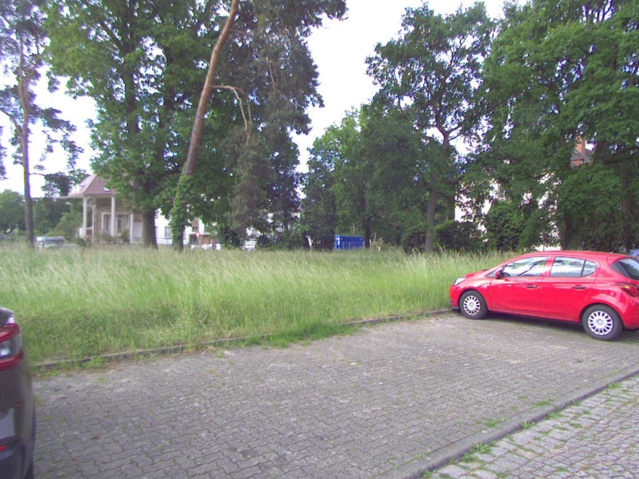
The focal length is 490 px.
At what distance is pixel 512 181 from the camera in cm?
2969

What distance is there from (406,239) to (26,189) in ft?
106

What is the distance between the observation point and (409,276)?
39.7 ft

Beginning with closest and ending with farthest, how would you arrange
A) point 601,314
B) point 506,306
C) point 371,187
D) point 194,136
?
point 601,314, point 506,306, point 194,136, point 371,187

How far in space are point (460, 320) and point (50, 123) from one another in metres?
39.8

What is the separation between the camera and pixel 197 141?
3040 centimetres

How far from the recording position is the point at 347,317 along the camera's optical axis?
9.10m

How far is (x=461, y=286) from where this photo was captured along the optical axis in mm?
10564

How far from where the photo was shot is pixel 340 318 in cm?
879

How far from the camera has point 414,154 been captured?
30.2 m

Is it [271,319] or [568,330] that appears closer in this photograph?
[271,319]

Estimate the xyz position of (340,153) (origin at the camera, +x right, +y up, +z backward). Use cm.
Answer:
(245, 979, -5787)

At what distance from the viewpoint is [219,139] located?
26.0 meters

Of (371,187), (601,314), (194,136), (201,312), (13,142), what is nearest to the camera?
(201,312)

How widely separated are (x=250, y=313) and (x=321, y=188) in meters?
49.4

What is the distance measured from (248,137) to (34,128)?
82.7ft

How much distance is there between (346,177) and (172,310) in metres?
45.4

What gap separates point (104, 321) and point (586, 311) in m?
8.01

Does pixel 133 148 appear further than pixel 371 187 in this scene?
No

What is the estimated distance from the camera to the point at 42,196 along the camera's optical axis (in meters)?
38.8

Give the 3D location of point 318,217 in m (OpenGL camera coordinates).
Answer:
(-0.11, 2.43, -56.39)

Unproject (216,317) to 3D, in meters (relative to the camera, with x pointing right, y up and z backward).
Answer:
(-1.65, -1.21, -7.86)

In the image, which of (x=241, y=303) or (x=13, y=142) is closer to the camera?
(x=241, y=303)
